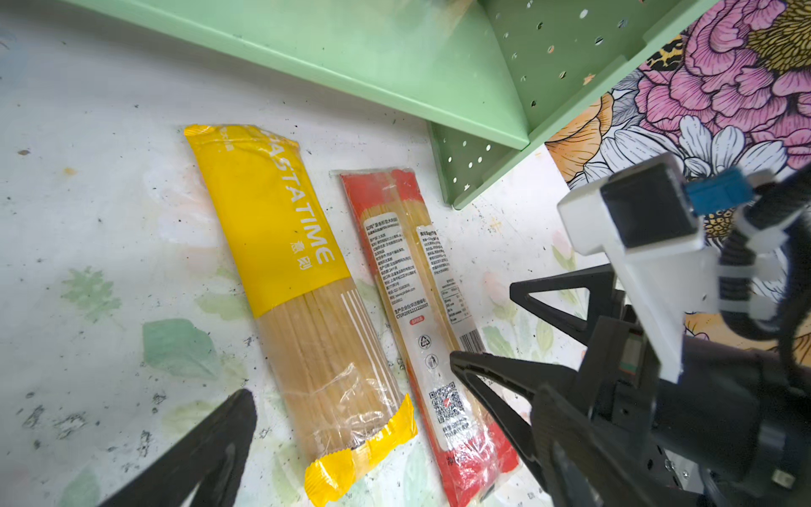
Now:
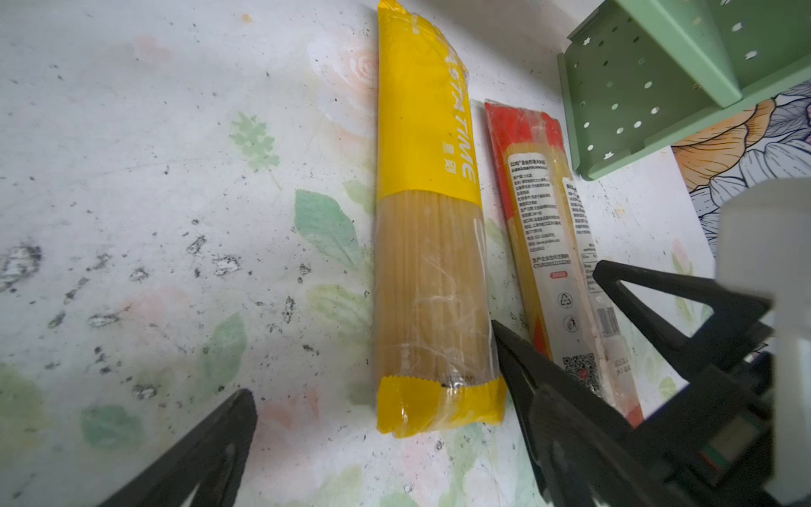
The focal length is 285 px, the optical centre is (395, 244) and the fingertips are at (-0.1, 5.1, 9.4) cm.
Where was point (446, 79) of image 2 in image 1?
[277, 176]
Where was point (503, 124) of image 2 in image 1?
[356, 193]
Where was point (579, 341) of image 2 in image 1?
[440, 375]
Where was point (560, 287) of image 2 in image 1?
[419, 330]
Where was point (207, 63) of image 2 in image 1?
[28, 231]
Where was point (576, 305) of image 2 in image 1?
[435, 342]
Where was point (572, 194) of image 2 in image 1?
[427, 239]
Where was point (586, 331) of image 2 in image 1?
[446, 363]
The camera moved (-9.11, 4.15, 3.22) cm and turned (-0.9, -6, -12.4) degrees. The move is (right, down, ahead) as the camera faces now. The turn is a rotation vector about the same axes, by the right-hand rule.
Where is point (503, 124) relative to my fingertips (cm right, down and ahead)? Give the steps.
Same point in image 1: (356, 193)
Lens distortion: small
With the camera's turn undone = (356, 193) rotated by (0.9, 6, 12.4) degrees = (398, 185)
Disparity in x = 398 − 503 = -105 px
Pixels from centre = 398 − 395 = 3 px
Depth = (focal length × move right − pixels from centre × move ahead) / disparity = (285 × (-9.11) − 3 × 3.22) / (-105) = (-2596.35 − 9.66) / (-105) = -2606.01 / (-105) = 24.8 cm
Right of the camera ≈ 9.5 cm
Down from the camera ≈ -9.8 cm
Offset = (right, down, depth) − fingertips = (9.5, -9.8, 24.8) − (-0.1, 5.1, 9.4) = (9.6, -14.9, 15.4) cm
Would closing now pinch that exact spot? no
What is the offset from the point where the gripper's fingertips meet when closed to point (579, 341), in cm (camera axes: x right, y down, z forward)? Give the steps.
Same point in image 1: (440, 375)
Lens distortion: small
With the camera's turn undone = (440, 375) rotated by (0.9, 6, 12.4) degrees = (441, 382)
Disparity in x = 441 − 579 = -138 px
Pixels from centre = 441 − 395 = 46 px
Depth = (focal length × move right − pixels from centre × move ahead) / disparity = (285 × (-9.11) − 46 × 3.22) / (-138) = (-2596.35 − 148.12) / (-138) = -2744.47 / (-138) = 19.9 cm
Right of the camera ≈ 12.9 cm
Down from the camera ≈ 6.4 cm
Offset = (right, down, depth) − fingertips = (12.9, 6.4, 19.9) − (-0.1, 5.1, 9.4) = (13.0, 1.3, 10.5) cm
Would closing now pinch that exact spot? no
